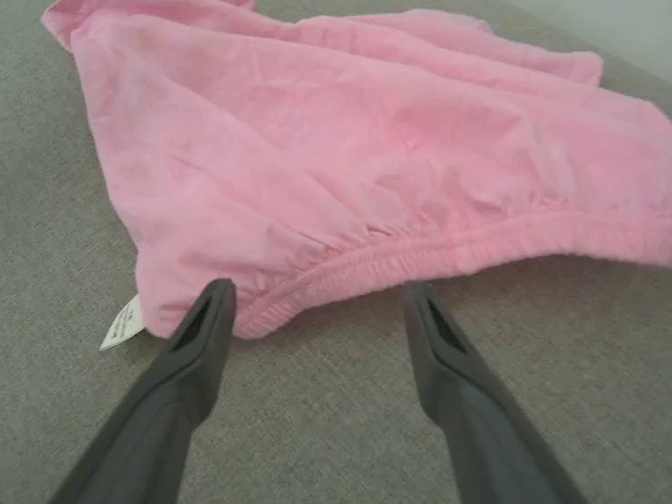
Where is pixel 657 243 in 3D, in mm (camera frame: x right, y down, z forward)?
(134, -4, 185)

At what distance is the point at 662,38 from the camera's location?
390 millimetres

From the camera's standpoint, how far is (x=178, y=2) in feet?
0.957

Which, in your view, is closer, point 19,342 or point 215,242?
point 215,242

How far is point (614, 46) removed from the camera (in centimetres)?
42.6

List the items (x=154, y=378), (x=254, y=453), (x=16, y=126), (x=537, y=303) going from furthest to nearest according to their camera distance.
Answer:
1. (x=16, y=126)
2. (x=537, y=303)
3. (x=254, y=453)
4. (x=154, y=378)

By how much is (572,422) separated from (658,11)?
391mm

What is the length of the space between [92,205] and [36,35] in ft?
0.621

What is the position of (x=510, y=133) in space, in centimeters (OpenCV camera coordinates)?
(8.4, -5.7, 21.1)

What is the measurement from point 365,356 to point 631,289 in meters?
0.134

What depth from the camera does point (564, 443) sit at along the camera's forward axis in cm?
18.1

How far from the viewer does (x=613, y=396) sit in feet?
0.624

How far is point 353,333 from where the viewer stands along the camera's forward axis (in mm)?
203

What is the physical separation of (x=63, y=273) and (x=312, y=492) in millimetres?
172

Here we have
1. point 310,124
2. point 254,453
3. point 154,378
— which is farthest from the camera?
point 310,124

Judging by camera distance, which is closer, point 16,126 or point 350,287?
point 350,287

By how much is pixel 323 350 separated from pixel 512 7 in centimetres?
32.1

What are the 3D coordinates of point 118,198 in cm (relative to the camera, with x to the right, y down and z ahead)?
(-11.4, -2.8, 22.3)

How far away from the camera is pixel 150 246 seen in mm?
203

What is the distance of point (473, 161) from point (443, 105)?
0.036 meters

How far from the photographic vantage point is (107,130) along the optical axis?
0.249m

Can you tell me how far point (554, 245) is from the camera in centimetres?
18.9

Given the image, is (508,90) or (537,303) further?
(508,90)
